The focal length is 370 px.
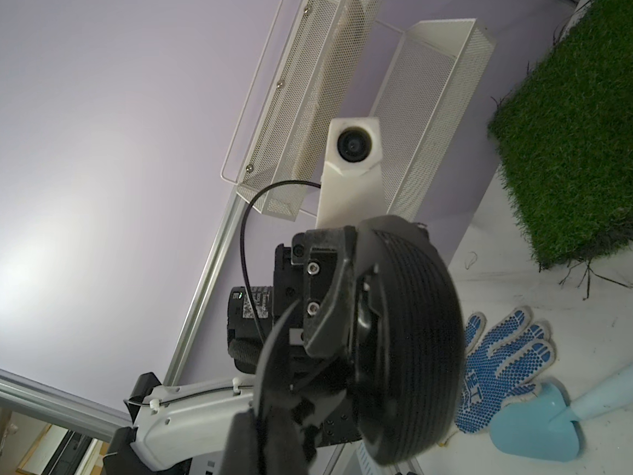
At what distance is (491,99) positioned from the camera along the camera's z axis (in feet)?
2.32

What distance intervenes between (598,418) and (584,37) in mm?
451

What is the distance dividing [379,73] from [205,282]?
47.6 cm

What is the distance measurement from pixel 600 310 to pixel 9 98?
0.90 m

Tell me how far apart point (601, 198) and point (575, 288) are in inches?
3.87

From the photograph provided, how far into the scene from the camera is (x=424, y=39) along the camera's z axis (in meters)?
0.58

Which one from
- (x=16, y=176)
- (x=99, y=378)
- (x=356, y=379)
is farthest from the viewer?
(x=99, y=378)

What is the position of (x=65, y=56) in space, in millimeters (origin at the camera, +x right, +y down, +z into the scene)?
(-433, -293, 564)

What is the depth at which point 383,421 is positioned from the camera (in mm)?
104

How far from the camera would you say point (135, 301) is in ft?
2.30

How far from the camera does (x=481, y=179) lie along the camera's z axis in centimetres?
74.4

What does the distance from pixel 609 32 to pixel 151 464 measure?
72.1 cm

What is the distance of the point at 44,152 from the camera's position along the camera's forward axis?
1.970 feet

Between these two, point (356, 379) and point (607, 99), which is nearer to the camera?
point (356, 379)

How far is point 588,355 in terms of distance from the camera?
44.1cm

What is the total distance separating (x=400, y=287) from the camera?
0.351 ft

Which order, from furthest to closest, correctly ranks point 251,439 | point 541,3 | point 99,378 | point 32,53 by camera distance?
point 99,378 → point 541,3 → point 32,53 → point 251,439

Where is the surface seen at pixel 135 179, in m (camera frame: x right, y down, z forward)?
(-0.338, -0.100, 0.638)

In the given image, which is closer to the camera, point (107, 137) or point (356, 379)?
point (356, 379)

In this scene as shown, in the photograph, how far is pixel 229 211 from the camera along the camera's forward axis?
664 millimetres

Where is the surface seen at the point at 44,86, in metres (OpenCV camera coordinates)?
(-0.480, -0.249, 0.571)

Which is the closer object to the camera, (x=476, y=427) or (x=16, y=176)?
(x=476, y=427)

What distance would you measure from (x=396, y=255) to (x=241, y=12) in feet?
2.00
